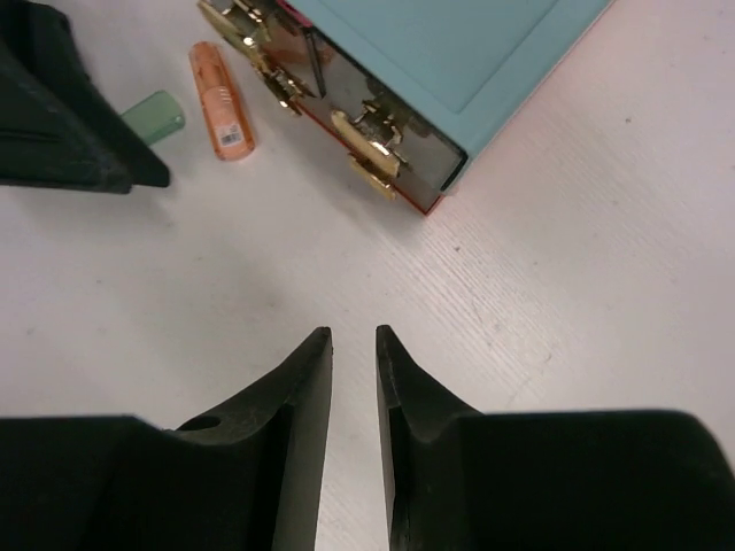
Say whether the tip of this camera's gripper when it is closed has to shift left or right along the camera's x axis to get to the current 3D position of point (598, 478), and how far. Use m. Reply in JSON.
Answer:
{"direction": "right", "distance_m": 0.021}

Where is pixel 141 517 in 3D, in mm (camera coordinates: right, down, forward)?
(-21, 22, 41)

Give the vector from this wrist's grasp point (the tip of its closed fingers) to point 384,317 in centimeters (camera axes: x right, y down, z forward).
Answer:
(1.5, 0.8, 16.9)

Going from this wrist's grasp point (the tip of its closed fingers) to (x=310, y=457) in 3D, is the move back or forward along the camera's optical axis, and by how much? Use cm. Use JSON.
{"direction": "back", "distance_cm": 3.1}

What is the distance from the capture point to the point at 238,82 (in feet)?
1.063

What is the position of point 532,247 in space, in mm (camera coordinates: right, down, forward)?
(115, -22, 320)

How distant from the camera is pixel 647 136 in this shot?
322 mm

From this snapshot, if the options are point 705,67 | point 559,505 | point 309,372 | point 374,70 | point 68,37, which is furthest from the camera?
point 705,67

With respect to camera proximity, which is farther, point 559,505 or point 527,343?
point 527,343

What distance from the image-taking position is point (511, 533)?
0.031 m

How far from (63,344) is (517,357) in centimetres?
32.0

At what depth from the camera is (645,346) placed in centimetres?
31.7

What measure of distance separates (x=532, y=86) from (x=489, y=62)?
0.019m

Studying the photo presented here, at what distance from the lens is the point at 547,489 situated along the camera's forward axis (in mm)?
30

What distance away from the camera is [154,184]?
0.292 meters

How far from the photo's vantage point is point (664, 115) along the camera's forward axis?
0.323 meters

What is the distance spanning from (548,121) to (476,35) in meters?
0.171

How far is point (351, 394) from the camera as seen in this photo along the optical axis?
316mm

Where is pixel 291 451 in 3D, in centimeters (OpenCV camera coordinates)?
(-1.6, 3.5, 9.1)

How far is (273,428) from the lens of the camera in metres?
0.077

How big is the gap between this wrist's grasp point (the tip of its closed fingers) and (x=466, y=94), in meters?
0.103

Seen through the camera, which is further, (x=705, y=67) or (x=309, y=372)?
(x=705, y=67)

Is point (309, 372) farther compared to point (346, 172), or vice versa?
point (346, 172)

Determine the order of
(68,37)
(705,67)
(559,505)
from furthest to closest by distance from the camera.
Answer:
(705,67)
(68,37)
(559,505)

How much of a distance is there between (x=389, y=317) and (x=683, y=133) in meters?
0.249

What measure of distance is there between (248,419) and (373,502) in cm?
27.1

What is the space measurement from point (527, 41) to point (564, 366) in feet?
0.731
